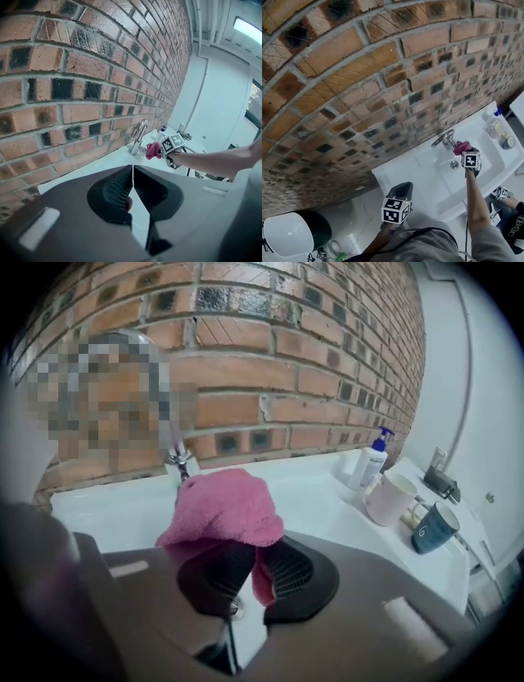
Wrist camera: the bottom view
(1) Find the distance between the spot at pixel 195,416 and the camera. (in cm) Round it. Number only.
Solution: 18
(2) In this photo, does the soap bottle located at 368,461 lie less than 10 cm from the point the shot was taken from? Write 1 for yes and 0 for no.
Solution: 0
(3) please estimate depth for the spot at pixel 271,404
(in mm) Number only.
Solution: 210
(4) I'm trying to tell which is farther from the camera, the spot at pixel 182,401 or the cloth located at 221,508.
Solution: spot at pixel 182,401
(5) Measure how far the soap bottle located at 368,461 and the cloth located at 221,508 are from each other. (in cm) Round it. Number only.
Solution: 32
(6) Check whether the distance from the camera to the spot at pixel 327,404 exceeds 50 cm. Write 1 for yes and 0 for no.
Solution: 0
